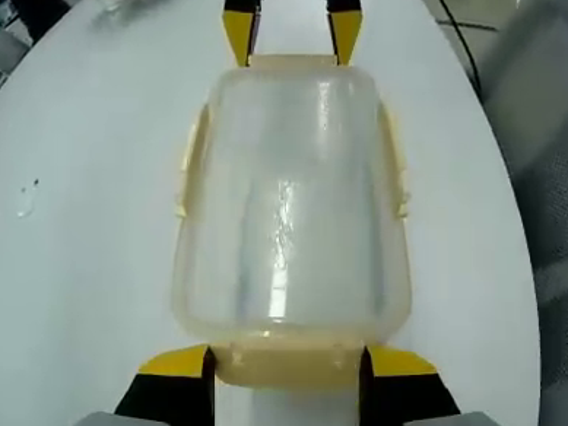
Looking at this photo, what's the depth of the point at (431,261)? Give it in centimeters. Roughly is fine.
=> Looks like 22 cm.
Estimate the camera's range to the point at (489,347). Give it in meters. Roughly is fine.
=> That's 0.18 m.
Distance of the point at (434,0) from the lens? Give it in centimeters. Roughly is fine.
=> Roughly 169 cm.
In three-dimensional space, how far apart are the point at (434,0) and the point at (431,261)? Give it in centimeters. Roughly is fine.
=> I get 239 cm.
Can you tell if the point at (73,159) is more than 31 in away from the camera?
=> no
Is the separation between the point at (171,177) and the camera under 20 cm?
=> no
